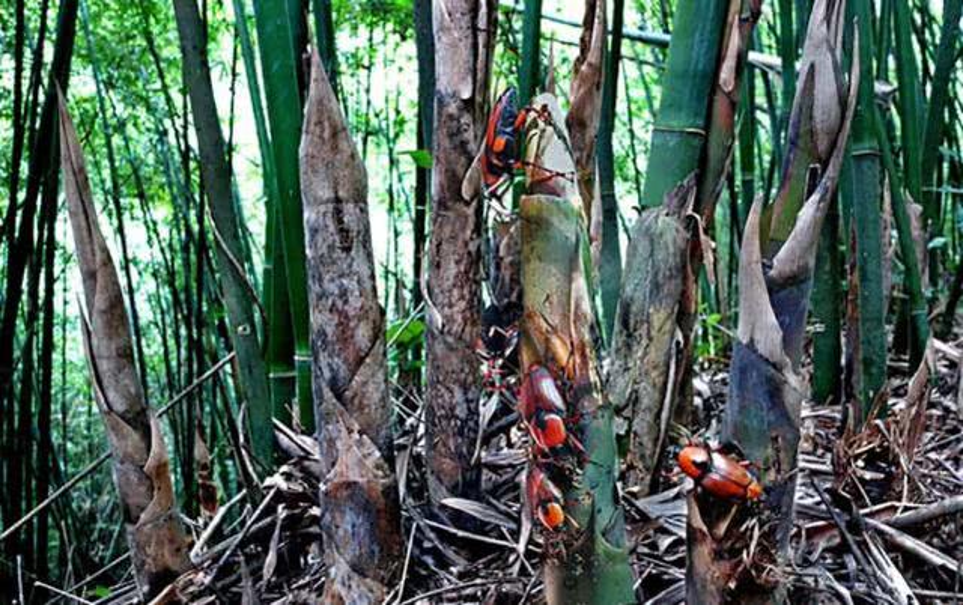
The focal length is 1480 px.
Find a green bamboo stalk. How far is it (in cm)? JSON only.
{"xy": [569, 357], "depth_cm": 70.1}
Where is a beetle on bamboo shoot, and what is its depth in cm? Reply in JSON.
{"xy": [719, 473], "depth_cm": 67.9}
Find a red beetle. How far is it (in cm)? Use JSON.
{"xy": [501, 139], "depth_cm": 78.0}
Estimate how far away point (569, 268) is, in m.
0.704
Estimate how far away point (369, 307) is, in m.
0.773
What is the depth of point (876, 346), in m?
1.075
